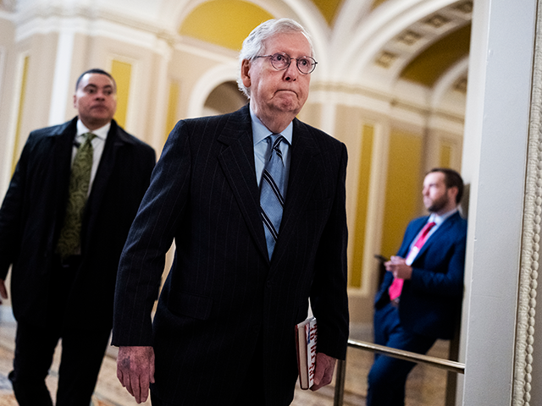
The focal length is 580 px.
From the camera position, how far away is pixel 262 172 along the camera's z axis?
1.70 meters

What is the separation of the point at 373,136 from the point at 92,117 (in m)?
6.99

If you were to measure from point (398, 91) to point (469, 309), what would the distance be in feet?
26.6

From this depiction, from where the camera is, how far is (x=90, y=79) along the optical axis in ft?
9.46

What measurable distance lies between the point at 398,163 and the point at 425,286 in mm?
6800

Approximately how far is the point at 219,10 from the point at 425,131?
4.24 m

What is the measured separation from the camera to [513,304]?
1.88 metres

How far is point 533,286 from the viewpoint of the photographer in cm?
187

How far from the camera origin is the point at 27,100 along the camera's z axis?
7082 mm

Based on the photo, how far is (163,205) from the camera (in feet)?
5.14

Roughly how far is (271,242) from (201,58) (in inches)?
275

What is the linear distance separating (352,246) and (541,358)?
7.38m

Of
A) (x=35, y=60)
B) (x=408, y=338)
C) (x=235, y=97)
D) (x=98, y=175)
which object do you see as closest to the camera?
(x=98, y=175)

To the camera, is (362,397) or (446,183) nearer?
(446,183)

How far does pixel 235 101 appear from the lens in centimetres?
1027

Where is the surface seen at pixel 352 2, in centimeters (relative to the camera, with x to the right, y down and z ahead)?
(117, -286, 830)

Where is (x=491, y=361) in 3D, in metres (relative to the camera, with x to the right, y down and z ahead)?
(0.72, 0.52, 1.91)

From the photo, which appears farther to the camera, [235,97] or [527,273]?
[235,97]

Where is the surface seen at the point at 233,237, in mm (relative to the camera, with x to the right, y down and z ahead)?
(-104, 94, 1600)

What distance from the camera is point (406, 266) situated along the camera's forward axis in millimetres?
3311

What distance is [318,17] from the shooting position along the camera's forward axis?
28.1 feet

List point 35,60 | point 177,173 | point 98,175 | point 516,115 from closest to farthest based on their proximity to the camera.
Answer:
point 177,173 < point 516,115 < point 98,175 < point 35,60

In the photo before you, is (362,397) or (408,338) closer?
(408,338)
